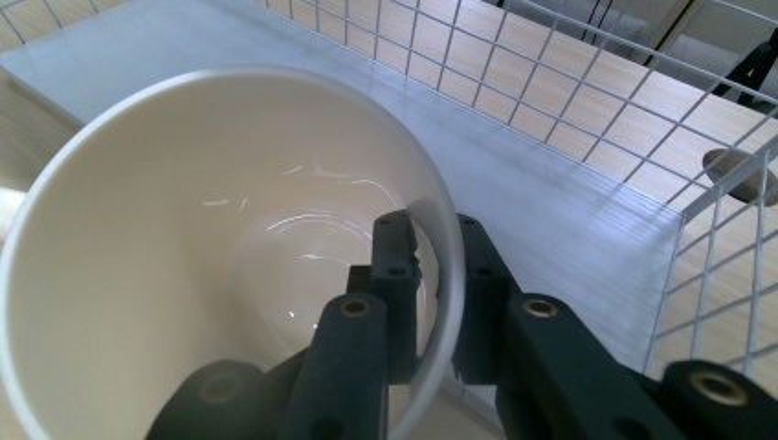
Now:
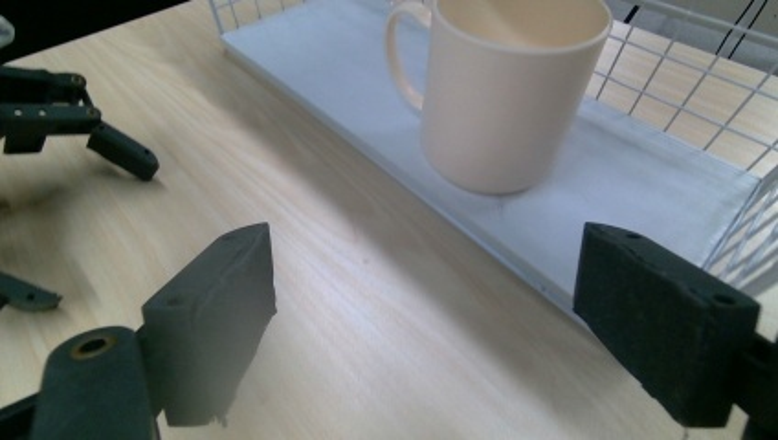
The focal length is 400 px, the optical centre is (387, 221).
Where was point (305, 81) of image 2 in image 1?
hidden
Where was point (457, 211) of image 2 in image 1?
hidden
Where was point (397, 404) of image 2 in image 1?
out of view
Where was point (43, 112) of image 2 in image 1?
out of view
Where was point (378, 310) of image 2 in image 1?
out of view
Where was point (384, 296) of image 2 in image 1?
out of view
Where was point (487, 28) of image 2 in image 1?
hidden
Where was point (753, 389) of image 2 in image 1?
on the gripper
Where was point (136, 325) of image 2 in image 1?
out of view
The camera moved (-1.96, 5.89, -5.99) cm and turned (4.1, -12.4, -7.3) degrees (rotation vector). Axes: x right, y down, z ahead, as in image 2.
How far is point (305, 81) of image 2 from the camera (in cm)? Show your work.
Match in image 1: hidden, so can't triangulate
Depth ≈ 30.8 cm
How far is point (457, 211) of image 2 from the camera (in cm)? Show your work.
Match in image 1: hidden, so can't triangulate
Depth ≈ 22.7 cm
